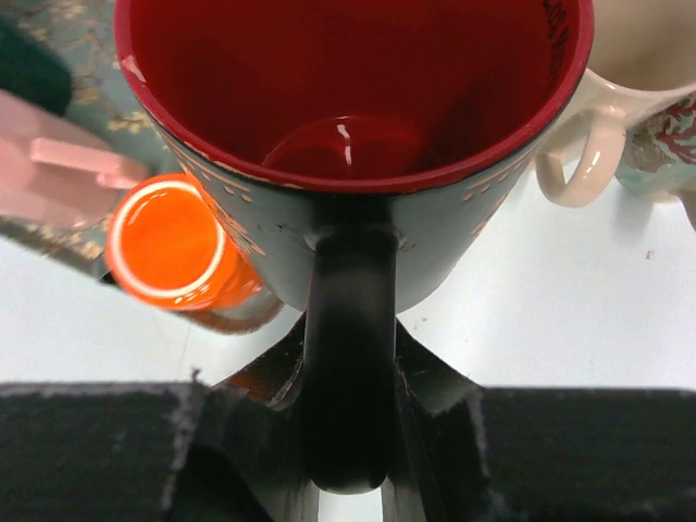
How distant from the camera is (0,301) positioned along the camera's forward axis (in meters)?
0.345

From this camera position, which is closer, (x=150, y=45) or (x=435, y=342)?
(x=150, y=45)

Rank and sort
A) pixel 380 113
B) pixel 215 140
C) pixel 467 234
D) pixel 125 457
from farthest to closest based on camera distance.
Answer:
pixel 380 113 → pixel 215 140 → pixel 467 234 → pixel 125 457

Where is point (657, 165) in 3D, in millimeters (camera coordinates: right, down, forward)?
(199, -64, 275)

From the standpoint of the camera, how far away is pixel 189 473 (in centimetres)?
3.1

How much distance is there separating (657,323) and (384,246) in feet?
1.020

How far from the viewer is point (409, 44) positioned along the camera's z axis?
0.473 ft

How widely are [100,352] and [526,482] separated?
37.6 centimetres

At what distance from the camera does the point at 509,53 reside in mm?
117

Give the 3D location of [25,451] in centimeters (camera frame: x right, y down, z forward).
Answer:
(-2.5, 1.4, 3.2)

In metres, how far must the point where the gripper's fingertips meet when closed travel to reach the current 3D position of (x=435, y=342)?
0.185

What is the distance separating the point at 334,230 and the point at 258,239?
0.081ft

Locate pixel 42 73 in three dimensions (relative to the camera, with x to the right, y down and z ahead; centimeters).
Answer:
(-24.1, -14.8, 32.7)

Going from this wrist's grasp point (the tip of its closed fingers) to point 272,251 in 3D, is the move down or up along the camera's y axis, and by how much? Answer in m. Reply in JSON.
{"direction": "up", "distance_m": 0.020}

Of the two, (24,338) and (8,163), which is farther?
(24,338)

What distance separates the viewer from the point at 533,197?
32.5cm

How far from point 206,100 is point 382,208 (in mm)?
77

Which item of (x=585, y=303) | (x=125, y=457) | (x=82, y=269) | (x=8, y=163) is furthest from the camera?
(x=82, y=269)

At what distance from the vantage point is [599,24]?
25.2cm

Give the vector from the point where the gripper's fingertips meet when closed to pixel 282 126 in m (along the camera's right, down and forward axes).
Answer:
(-0.026, -0.069, 0.013)

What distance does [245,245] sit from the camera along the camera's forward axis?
113 millimetres

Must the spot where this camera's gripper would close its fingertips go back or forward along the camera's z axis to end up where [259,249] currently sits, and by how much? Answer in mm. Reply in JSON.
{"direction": "back", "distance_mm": 43}

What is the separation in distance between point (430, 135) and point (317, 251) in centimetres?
9.3

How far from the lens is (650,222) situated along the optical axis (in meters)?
0.317

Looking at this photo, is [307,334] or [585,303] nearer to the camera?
[307,334]

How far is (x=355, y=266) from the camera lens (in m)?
0.087

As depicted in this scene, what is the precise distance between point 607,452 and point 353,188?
5.1 centimetres
